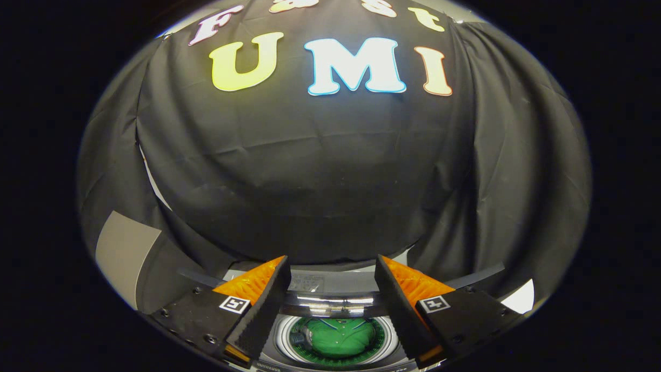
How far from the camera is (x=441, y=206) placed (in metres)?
0.838

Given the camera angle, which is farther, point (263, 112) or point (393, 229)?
point (393, 229)

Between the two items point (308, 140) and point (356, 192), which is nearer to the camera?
point (308, 140)

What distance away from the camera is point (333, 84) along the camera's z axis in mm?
526

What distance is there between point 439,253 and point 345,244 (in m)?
0.568

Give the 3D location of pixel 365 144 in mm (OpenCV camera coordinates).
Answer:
(130, -182, 634)

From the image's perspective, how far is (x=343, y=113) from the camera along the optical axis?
57.9 centimetres

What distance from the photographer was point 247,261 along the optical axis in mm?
971

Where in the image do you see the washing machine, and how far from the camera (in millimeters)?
(332, 286), 271 millimeters

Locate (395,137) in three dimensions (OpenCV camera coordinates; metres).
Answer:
(0.255, -0.221, 0.625)

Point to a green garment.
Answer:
[340, 338]

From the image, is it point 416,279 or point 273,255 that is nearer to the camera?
point 416,279

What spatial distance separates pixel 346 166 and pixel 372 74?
0.431 meters

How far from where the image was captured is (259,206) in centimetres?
73.9

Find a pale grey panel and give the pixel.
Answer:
[124,255]

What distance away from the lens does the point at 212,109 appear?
1.701ft

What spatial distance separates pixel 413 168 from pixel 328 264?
80.9 cm

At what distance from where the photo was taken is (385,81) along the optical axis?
0.511 metres

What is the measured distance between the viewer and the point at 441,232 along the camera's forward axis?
81.9cm

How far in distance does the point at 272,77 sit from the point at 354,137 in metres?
0.428
